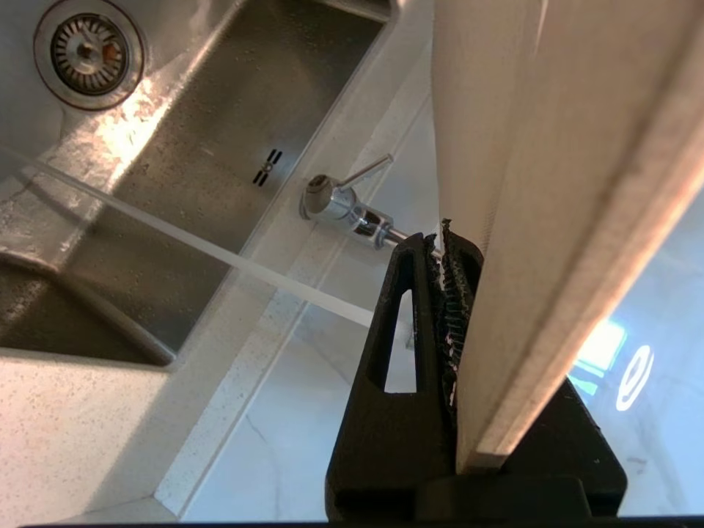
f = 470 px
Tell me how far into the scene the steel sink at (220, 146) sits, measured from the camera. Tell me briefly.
Approximately 60.0 centimetres.
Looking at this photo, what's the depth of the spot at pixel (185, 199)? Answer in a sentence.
The camera is 59.0 centimetres from the spot at pixel (185, 199).
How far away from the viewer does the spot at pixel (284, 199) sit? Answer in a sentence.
It's roughly 57.0 centimetres from the lens.
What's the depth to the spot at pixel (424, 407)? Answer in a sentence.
It's 8.1 centimetres away.
